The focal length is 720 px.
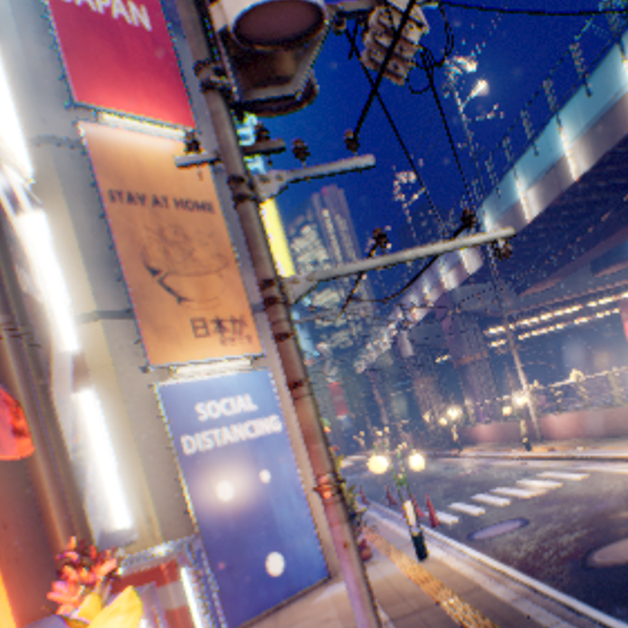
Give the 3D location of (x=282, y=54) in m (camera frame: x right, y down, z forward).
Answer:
(-0.21, -2.40, 7.25)

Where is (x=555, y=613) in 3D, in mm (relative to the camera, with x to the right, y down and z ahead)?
(3025, 3799, 8306)

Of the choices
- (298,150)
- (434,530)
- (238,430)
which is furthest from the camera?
(434,530)

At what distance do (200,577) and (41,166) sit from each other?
7.89 m

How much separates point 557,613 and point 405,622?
7.31 ft

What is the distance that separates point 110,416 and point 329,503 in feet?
23.4

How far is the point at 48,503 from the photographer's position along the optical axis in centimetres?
616

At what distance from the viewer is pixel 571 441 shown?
25293mm

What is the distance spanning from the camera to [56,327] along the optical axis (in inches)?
342

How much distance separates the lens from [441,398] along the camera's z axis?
52.4 meters

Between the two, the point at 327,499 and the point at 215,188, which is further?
the point at 215,188

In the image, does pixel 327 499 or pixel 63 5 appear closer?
pixel 327 499

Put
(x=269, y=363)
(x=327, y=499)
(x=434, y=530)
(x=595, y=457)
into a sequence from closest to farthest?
1. (x=327, y=499)
2. (x=269, y=363)
3. (x=434, y=530)
4. (x=595, y=457)

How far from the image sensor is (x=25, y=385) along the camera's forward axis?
6.35 meters

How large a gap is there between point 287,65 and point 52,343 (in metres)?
3.75

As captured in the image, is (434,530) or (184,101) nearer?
(184,101)

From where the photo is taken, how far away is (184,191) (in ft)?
48.6

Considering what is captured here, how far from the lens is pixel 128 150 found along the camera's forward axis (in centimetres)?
1416

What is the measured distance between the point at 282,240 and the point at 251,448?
16.7 feet

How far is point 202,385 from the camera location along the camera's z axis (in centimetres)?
1349

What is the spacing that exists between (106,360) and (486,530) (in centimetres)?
839

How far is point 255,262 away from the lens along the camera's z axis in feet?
21.5

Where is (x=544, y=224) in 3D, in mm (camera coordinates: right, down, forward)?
(10692, -4097, 32084)
